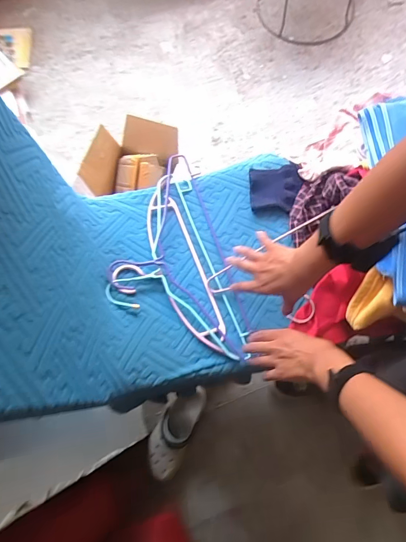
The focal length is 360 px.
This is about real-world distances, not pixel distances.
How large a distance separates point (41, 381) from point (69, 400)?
0.174 ft

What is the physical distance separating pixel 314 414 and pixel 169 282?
25.48 inches

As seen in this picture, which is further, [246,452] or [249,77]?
[249,77]

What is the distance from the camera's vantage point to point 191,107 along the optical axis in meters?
1.368

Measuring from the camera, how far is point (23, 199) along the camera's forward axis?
455mm

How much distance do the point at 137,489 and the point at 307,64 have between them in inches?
59.84

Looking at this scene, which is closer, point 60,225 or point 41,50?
point 60,225

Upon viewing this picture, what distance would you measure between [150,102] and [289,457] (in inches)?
49.92

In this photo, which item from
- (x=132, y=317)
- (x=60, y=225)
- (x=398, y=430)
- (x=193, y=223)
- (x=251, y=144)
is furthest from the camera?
(x=251, y=144)

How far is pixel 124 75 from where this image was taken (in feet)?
4.658

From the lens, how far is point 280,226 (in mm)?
712

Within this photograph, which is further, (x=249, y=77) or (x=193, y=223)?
(x=249, y=77)

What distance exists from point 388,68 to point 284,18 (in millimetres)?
442

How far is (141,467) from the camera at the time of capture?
91.4cm

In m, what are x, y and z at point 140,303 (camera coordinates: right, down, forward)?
(-0.109, 0.060, 0.645)

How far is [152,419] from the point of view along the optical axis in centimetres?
105.9

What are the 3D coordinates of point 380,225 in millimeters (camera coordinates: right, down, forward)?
(185, -46, 367)

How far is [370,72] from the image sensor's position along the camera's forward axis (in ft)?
4.515

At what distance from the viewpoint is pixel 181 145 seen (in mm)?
1312

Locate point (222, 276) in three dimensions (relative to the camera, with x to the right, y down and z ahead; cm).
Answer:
(3.8, 1.3, 69.1)

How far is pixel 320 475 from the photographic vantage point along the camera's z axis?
95.6cm

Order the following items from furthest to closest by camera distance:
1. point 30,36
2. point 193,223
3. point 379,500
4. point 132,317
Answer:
point 30,36, point 379,500, point 193,223, point 132,317

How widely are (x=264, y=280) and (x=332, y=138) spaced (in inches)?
15.70
